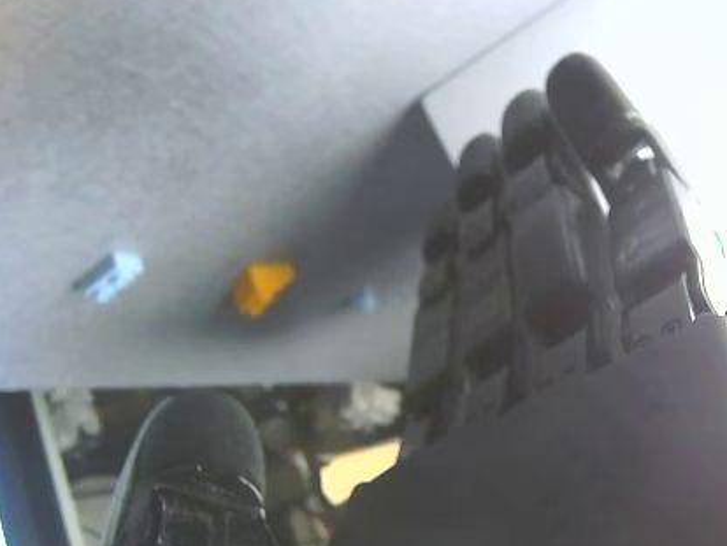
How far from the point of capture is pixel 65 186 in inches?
10.72

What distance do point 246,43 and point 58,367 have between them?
291 millimetres

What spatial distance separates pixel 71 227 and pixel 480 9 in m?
0.214

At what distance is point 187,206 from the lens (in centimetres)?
31.6

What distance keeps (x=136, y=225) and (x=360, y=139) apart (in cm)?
12.1

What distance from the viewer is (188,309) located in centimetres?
42.3

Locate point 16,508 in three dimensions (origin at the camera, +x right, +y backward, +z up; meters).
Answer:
(-0.336, -0.606, -0.231)

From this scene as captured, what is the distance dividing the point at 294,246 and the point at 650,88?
0.781ft

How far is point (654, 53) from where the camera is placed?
24.4 centimetres

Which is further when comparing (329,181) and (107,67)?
(329,181)

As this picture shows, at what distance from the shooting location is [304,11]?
0.231 meters

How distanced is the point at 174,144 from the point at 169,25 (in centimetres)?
6.4

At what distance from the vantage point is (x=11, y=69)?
0.213 meters

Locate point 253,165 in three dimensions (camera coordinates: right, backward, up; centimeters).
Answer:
(-5.3, -30.6, 5.3)

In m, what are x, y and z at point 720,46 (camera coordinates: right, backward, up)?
(0.150, -0.230, 0.097)

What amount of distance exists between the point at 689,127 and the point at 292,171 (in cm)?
19.5

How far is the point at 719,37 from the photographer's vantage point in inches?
9.11

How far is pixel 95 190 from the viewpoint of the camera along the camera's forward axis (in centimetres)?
28.0

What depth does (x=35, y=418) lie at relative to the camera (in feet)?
2.222

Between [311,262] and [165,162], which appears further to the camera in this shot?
[311,262]
